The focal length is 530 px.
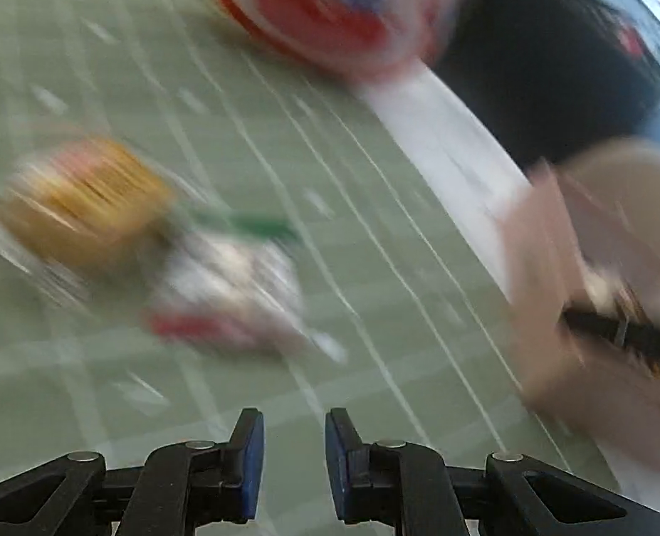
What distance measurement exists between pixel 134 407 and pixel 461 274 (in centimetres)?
24.8

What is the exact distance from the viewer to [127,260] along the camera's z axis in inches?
9.37

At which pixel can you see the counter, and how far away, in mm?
(119, 58), 341 mm

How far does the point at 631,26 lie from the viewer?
183.9 centimetres

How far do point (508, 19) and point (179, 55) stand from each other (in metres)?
2.11

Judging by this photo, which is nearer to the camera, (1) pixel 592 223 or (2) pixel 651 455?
(2) pixel 651 455

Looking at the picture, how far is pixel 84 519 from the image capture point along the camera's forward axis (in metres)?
0.07

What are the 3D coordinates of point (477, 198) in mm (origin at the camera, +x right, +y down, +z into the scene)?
(131, -62, 460)

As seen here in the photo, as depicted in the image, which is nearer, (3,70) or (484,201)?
(3,70)

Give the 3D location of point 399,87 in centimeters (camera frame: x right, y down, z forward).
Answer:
(7.3, -18.7, 53.2)

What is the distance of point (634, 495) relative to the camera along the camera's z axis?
0.32m

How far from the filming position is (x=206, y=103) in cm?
35.4

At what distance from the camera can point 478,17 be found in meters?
2.15

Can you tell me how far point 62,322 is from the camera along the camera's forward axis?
0.20 metres

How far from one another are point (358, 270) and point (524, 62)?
2.10 meters

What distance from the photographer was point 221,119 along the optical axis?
349 mm

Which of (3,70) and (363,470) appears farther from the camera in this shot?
(3,70)

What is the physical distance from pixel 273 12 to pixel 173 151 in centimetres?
18.5

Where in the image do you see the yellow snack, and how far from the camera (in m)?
(87, 203), 0.208 m
